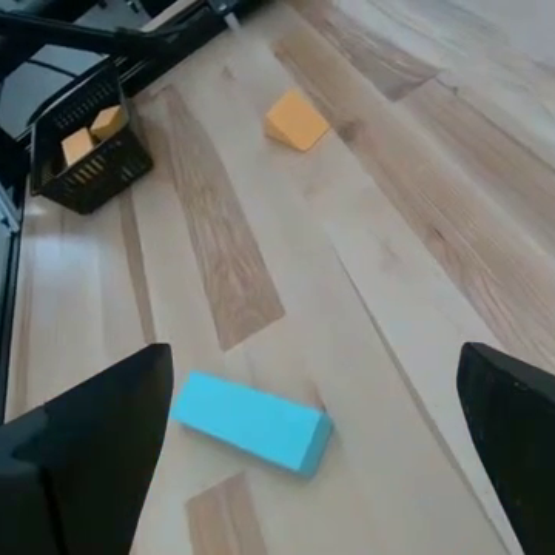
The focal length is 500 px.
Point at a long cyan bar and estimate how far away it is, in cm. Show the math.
Pixel: (250, 423)
Endpoints: (240, 449), (263, 392)
Size in the image = √((263 - 240)² + (449 - 392)²) = 61 px
True size ≈ 3.0 cm
Distance from the camera = focal length × true size / size in the image = 500 × 3.0 / 61 = 24.6 cm
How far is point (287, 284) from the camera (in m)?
0.31
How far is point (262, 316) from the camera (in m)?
0.31
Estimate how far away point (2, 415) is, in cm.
38.0
